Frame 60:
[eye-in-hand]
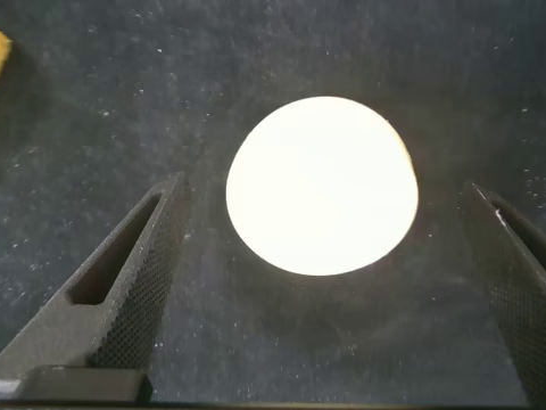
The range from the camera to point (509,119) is thirteen centimetres.
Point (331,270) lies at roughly thirteen centimetres from the camera.
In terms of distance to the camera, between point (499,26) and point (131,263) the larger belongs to point (499,26).
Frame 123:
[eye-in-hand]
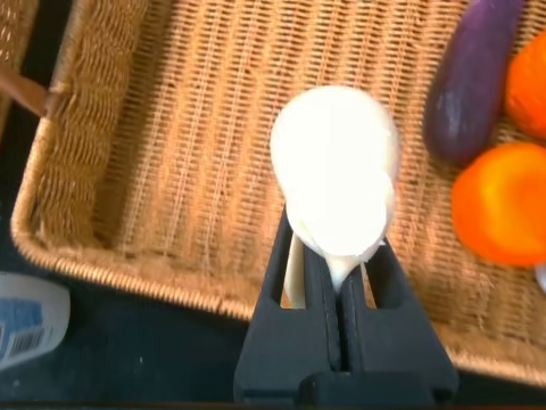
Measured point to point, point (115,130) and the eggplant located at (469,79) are twenty-five centimetres apart.
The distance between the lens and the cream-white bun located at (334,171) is eight centimetres.
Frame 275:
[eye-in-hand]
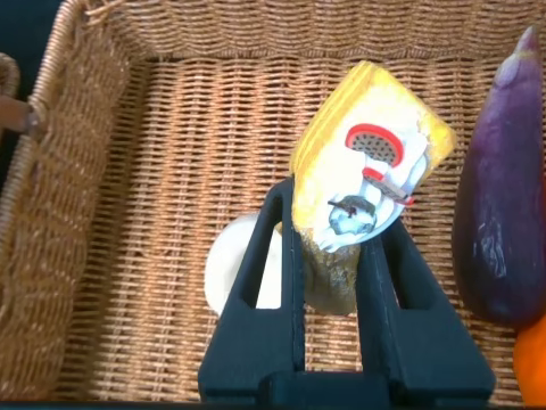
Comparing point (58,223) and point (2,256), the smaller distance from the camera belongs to point (2,256).
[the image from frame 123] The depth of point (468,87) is twenty-two centimetres.
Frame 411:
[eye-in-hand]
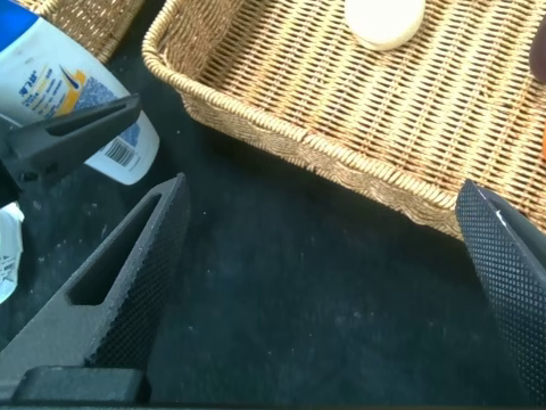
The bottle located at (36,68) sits nineteen centimetres from the camera.
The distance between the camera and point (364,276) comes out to twenty-five centimetres.
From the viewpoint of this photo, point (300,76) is twenty-nine centimetres away.
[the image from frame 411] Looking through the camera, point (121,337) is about eight centimetres away.
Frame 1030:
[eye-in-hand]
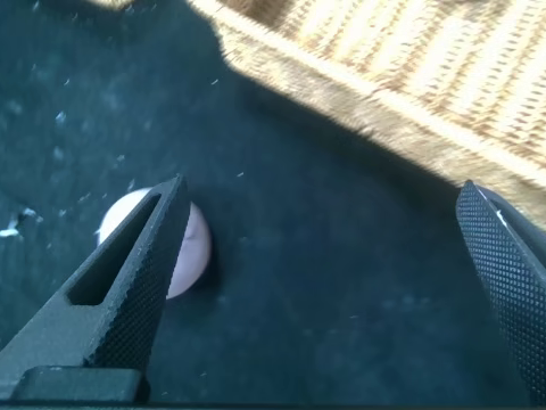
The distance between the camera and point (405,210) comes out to twenty-three centimetres.
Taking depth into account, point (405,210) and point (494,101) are nine centimetres apart.
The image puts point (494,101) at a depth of twenty-two centimetres.
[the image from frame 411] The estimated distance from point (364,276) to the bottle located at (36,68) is twenty-three centimetres.
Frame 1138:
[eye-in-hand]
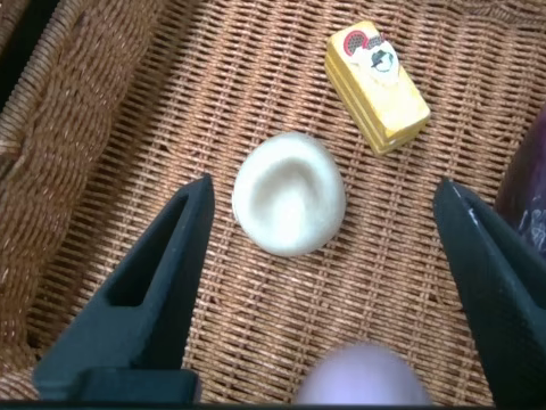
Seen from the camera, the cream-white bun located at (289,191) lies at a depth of eighteen centimetres.
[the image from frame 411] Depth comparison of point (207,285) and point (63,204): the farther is point (63,204).
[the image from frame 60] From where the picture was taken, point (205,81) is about thirteen centimetres away.
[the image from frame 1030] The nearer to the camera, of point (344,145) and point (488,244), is point (488,244).
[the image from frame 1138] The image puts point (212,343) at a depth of twenty centimetres.
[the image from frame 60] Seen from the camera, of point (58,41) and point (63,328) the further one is point (58,41).
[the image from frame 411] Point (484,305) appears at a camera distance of twenty-three centimetres.
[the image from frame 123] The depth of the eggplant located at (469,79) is twenty-two centimetres.
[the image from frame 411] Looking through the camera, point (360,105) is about twenty-eight centimetres away.
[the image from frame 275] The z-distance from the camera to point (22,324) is twenty centimetres.
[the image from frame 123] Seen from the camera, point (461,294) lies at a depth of twenty-five centimetres.
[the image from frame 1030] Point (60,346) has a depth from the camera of seven centimetres.
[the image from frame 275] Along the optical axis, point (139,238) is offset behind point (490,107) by four centimetres.
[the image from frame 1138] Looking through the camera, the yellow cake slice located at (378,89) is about eighteen centimetres away.
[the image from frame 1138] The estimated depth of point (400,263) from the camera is twenty centimetres.
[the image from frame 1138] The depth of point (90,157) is twenty-two centimetres.
